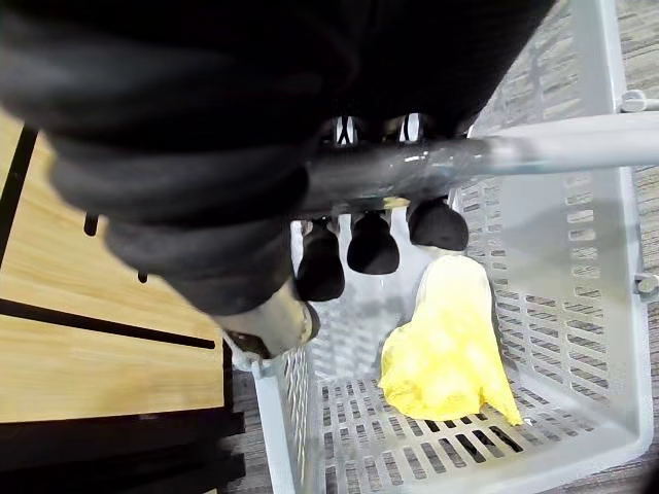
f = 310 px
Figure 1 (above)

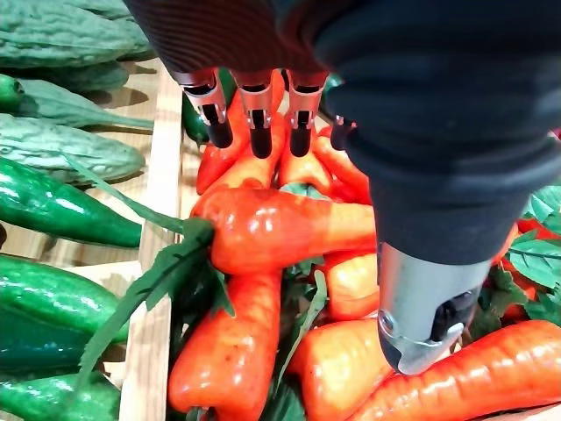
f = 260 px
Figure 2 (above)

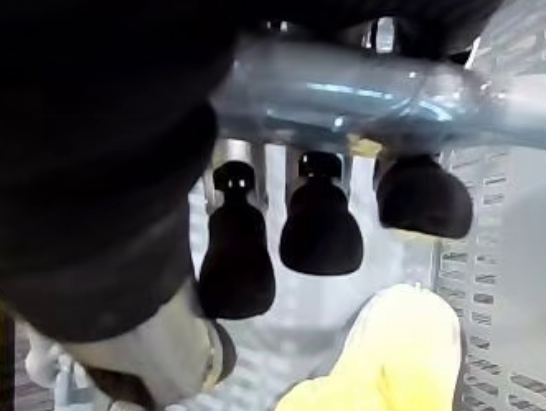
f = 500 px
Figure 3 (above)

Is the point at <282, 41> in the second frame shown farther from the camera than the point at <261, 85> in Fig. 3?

no

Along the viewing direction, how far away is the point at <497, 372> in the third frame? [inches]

12.1

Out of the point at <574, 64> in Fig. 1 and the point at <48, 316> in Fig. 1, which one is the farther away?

point at <48, 316> in Fig. 1

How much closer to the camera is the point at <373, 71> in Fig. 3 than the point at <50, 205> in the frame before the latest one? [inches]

2.1

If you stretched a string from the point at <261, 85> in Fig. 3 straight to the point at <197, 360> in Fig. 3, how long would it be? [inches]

2.0

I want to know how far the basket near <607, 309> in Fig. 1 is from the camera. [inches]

9.0

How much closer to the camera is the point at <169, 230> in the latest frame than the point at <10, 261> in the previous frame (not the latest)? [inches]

2.7

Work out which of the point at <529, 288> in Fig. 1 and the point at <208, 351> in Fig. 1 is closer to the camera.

point at <529, 288> in Fig. 1

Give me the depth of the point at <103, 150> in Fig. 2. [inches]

7.1

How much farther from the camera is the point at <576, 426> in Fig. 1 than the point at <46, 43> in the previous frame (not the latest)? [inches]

3.8

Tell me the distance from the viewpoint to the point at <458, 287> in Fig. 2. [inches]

2.5

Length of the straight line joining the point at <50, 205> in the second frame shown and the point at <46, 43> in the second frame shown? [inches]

4.2

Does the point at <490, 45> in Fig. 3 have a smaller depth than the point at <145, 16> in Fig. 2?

no

